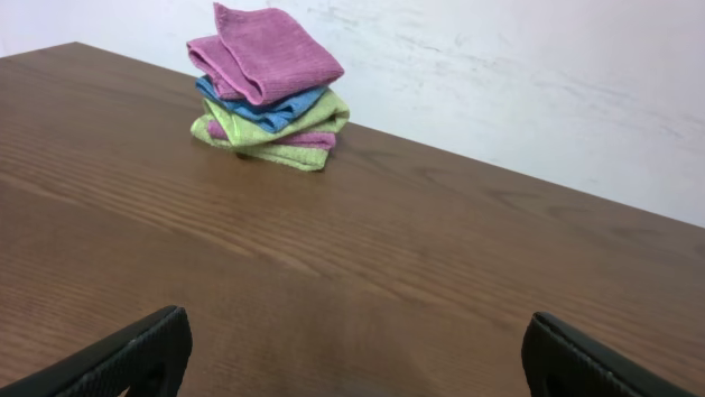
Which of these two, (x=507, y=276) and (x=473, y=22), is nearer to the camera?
(x=507, y=276)

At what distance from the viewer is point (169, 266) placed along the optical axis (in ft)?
0.959

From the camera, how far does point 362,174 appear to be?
0.481 m

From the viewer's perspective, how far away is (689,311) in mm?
410

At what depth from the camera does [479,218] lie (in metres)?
0.464

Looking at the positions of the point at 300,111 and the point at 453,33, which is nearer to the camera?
the point at 300,111

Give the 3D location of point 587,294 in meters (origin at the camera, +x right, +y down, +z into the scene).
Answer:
(0.256, 0.105, 0.391)

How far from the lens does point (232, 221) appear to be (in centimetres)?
35.1

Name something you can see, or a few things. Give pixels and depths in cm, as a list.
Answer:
- white wall [531,75]: 57.1 cm
- yellow-green cloth [250,132]: 41.1 cm
- bright blue cloth [257,109]: 41.1 cm

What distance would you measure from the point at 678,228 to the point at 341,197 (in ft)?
1.894

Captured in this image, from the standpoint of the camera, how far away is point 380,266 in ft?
1.148

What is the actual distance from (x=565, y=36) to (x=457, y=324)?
0.475m

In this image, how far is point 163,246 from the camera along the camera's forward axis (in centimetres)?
30.6

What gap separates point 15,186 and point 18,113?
0.478 feet

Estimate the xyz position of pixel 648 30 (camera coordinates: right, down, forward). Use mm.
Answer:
(428, -243, 519)

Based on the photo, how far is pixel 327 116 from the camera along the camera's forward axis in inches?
17.60

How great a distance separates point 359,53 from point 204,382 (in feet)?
1.707

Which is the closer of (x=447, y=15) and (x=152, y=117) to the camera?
(x=152, y=117)
